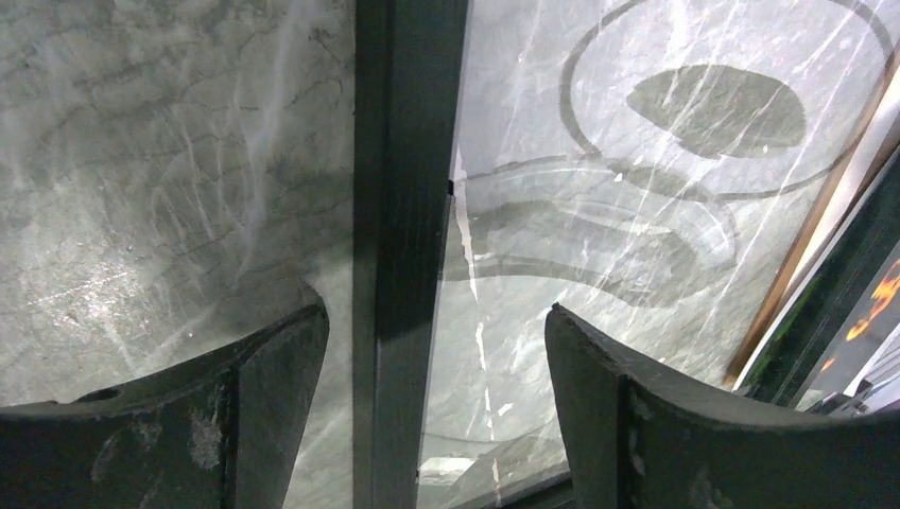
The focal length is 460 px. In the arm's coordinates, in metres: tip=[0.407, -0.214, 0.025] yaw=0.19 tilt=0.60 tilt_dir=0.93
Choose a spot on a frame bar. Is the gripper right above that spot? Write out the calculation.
Frame bar: pixel (411, 31)
Where the gripper would land: (430, 311)
Offset right in the picture ≈ -0.002 m
Offset up in the picture ≈ 0.082 m
Picture right, in the arm's axes = (cos(yaw), sin(yaw)) = (cos(0.19), sin(0.19)) = (0.982, 0.189)
Picture up, in the arm's axes = (-sin(yaw), cos(yaw)) = (-0.189, 0.982)
Move = offset right · picture right + offset up · picture up = -0.002 · (0.982, 0.189) + 0.082 · (-0.189, 0.982) = (-0.017, 0.080) m
New position = tip + move = (0.407, -0.214) + (-0.017, 0.080) = (0.390, -0.134) m
Length of the move = √((-0.017)² + 0.080²) = 0.082 m
Lined up (within 0.02 m)? 0.082 ≥ 0.02, so no
